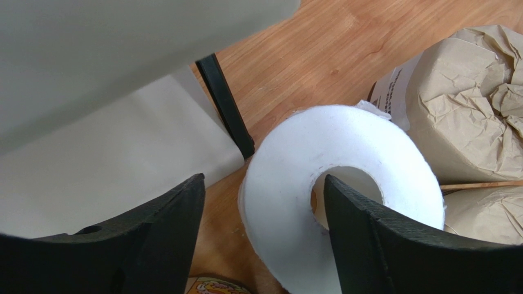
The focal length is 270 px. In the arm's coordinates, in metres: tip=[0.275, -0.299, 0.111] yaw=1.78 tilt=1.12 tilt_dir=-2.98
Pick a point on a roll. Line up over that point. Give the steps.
Roll: pixel (333, 136)
Where the gripper would land: (263, 183)
Offset right in the picture ≈ 0.035 m
Offset up in the picture ≈ 0.024 m
Picture right, in the arm's axes = (cos(yaw), sin(yaw)) = (cos(1.78), sin(1.78)) = (-0.208, 0.978)
Picture up, in the arm's axes = (-sin(yaw), cos(yaw)) = (-0.978, -0.208)
Move = offset right · picture right + offset up · picture up = 0.035 · (-0.208, 0.978) + 0.024 · (-0.978, -0.208) = (-0.031, 0.029) m
Goal = tip + move = (0.275, -0.299) + (-0.031, 0.029) = (0.244, -0.270) m
Length of the move = √((-0.031)² + 0.029²) = 0.042 m
Already lined up (within 0.02 m)? 0.042 ≥ 0.02, so no
